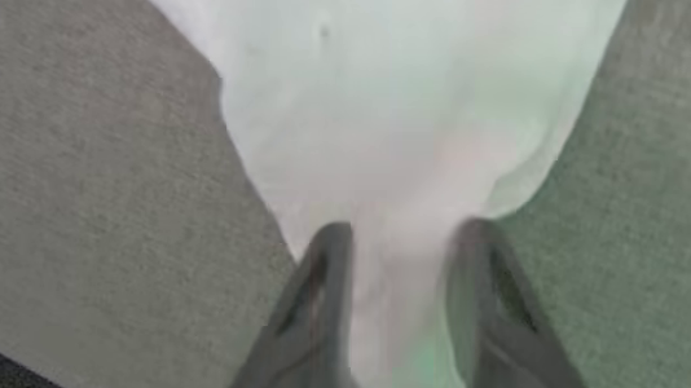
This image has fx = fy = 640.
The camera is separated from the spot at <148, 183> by 15.0 cm.
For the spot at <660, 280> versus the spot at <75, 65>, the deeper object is the spot at <75, 65>.
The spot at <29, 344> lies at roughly 17.3 cm from the camera.
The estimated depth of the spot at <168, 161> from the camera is 14.8 cm.
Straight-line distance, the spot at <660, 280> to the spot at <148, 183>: 11.0 cm.
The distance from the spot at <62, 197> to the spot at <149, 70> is 3.9 cm.
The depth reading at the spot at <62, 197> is 15.8 cm.
